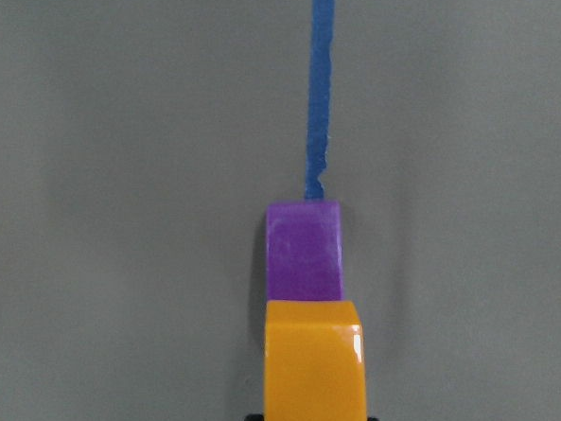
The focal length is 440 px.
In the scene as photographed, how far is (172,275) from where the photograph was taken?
215mm

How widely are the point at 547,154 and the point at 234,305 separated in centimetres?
15.8

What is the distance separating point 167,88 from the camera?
8.03 inches

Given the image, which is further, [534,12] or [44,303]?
[44,303]

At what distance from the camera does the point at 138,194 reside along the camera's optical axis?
0.211 m

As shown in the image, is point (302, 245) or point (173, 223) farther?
point (173, 223)

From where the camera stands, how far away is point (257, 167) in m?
0.205

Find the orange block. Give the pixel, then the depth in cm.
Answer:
(313, 377), 13.7 cm

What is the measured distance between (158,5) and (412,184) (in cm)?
14.3

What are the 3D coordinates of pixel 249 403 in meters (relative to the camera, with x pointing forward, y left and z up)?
(0.219, 0.016, -0.096)

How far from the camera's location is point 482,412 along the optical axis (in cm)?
21.0

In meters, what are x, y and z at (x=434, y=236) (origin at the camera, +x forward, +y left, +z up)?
(0.202, -0.071, -0.012)

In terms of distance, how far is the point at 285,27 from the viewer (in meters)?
0.196

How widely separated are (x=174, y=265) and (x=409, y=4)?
0.161 metres

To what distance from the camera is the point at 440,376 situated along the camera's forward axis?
209 millimetres

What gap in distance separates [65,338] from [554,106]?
25.7 centimetres

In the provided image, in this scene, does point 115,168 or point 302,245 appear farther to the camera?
point 115,168

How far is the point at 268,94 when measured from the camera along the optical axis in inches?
7.89
